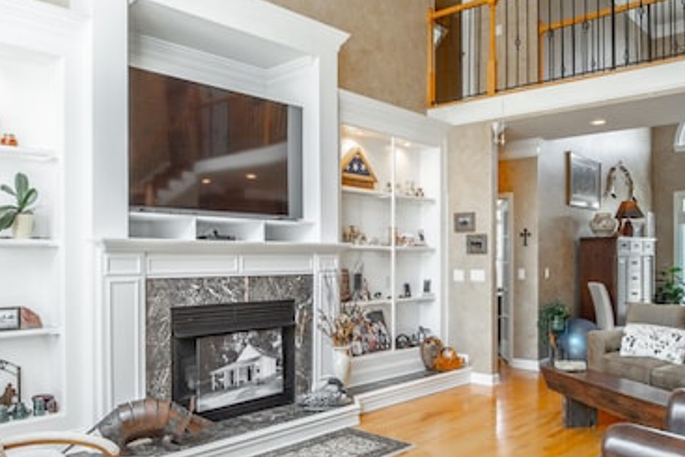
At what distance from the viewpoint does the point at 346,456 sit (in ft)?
13.2

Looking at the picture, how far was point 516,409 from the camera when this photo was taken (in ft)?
17.8

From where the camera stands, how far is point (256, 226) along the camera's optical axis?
4.88 m

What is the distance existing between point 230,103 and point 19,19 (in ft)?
5.04

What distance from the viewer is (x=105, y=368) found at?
3737mm

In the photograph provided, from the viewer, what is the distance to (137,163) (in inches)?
159

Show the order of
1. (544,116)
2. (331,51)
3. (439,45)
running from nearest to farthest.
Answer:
(331,51)
(544,116)
(439,45)

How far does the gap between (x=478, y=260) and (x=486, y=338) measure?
0.85 meters

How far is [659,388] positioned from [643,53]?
27.4 feet

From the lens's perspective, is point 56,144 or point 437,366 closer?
point 56,144

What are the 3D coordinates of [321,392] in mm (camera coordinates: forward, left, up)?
(4813, 171, -1341)

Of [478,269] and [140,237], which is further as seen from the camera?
[478,269]

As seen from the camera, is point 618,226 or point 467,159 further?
point 618,226

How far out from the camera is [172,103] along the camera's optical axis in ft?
14.0

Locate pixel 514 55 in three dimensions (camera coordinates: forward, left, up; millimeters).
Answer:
(7616, -2111, 2132)

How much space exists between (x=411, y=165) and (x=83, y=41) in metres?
3.99

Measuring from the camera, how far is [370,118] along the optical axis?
6024 millimetres

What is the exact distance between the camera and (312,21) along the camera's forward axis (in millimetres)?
5066

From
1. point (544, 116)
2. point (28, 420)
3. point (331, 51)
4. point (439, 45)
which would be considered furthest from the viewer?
point (439, 45)

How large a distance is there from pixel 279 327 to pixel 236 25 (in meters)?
2.38

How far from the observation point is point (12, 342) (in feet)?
12.1

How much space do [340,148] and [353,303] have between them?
4.87 ft

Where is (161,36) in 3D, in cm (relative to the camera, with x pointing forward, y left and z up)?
(461, 139, 146)
